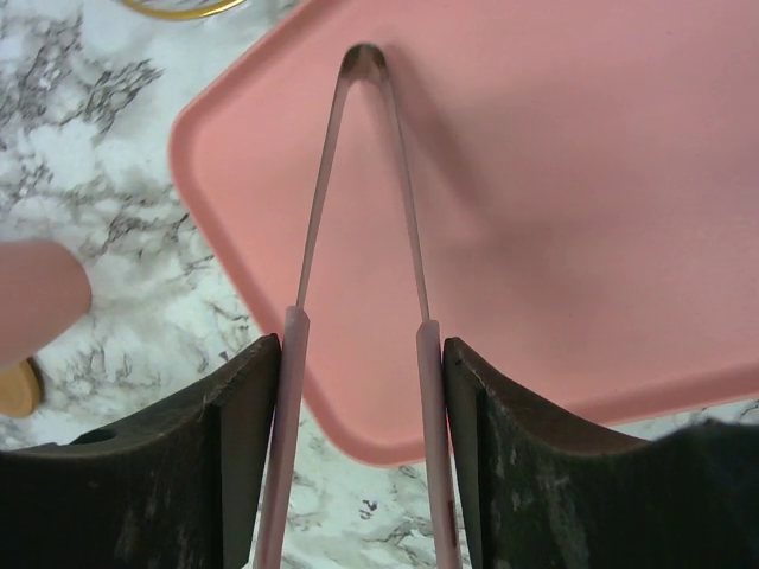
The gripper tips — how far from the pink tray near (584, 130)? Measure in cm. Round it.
About 12 centimetres.
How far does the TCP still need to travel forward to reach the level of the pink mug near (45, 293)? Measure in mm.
108 millimetres ahead.
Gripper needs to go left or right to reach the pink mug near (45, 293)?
From what I can see, left.
